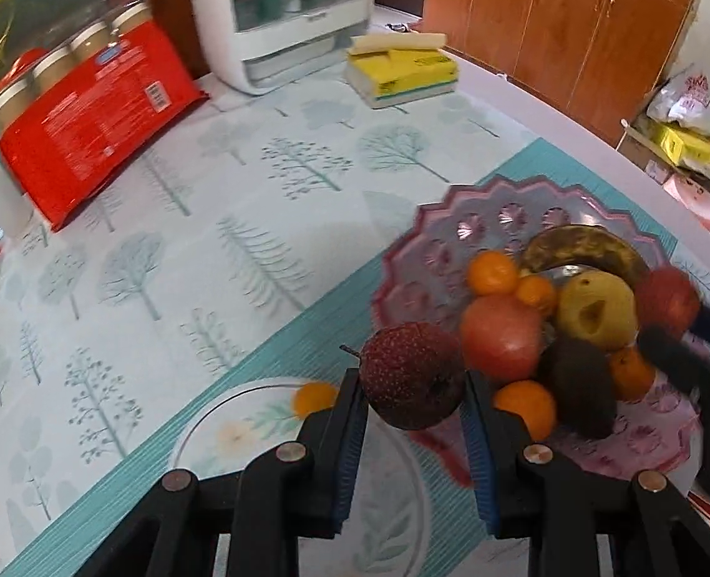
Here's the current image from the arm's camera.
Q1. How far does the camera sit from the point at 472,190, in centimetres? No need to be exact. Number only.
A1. 29

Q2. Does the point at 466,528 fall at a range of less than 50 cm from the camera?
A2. yes

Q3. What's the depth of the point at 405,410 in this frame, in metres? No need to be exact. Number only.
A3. 0.10

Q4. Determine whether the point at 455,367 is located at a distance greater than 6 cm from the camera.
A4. yes

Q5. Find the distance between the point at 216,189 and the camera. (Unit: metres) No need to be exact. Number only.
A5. 0.40

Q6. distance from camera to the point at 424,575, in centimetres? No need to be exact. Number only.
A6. 21

